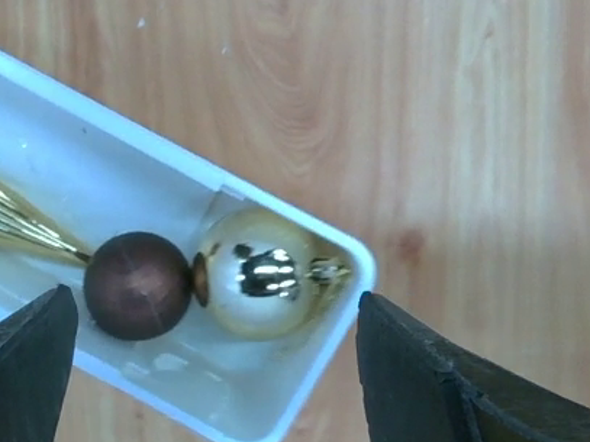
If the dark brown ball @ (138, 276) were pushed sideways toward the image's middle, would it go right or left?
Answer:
right
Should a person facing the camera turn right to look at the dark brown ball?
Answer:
yes
